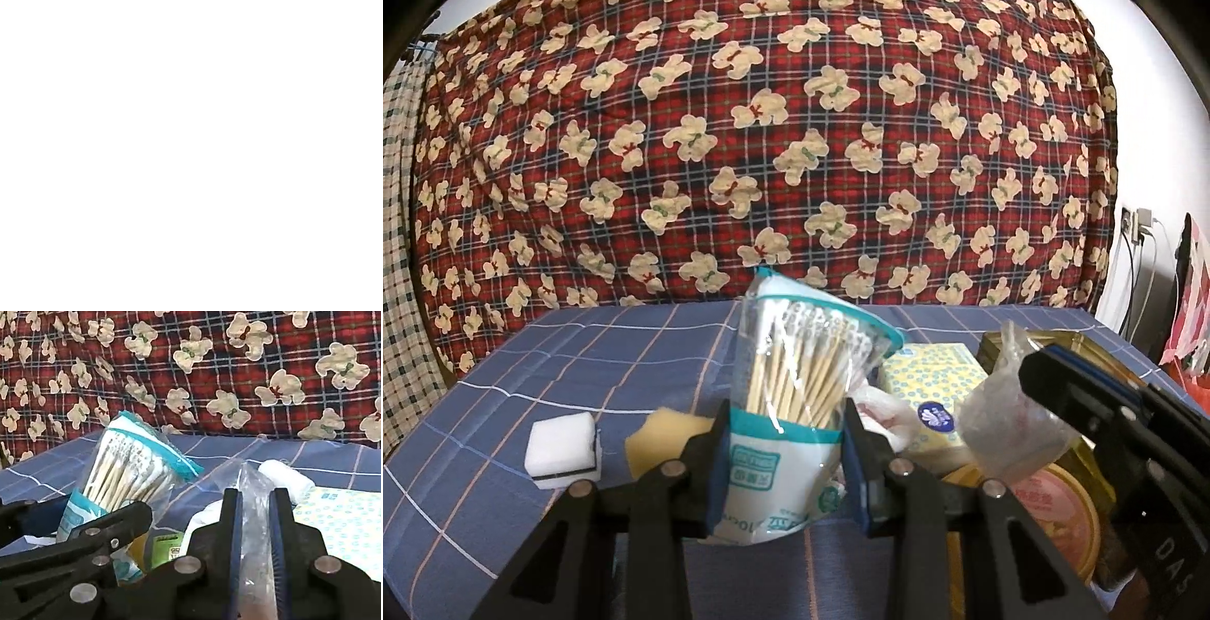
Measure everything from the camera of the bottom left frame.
[request] Let me know the depth of the point at x=99, y=335. I need it in cm. A rough figure will do.
[reply] From where the picture was taken, the point at x=99, y=335 is about 62 cm away.
[request] Verify: the point at x=18, y=599 has smaller depth from the camera than the swab pack at pixel x=133, y=462.
[reply] Yes.
[request] For this image, determine the depth of the point at x=337, y=526. I need it in cm. A rough figure will do.
[reply] The distance from the camera to the point at x=337, y=526 is 21 cm.
